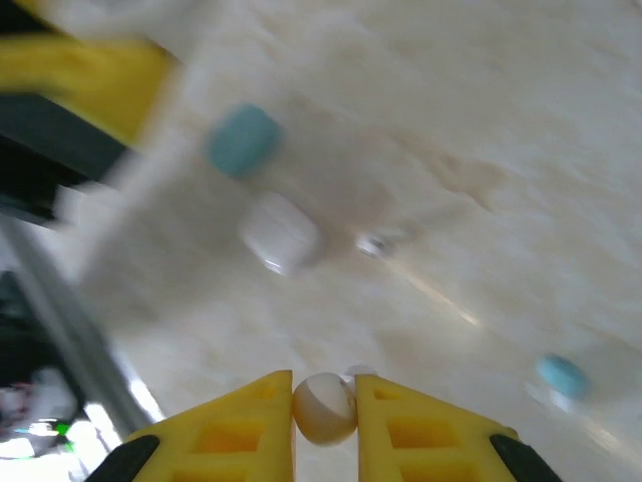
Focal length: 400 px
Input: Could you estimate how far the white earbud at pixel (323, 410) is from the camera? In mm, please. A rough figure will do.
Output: 82
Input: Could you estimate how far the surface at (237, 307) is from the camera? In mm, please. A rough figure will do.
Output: 299
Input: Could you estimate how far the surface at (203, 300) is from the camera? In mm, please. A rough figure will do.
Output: 313
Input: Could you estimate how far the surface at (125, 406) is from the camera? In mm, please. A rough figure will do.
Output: 324
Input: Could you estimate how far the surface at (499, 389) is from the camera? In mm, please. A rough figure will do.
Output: 218
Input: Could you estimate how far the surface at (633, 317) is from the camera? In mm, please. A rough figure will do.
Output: 200
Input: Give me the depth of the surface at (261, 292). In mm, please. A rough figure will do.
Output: 293
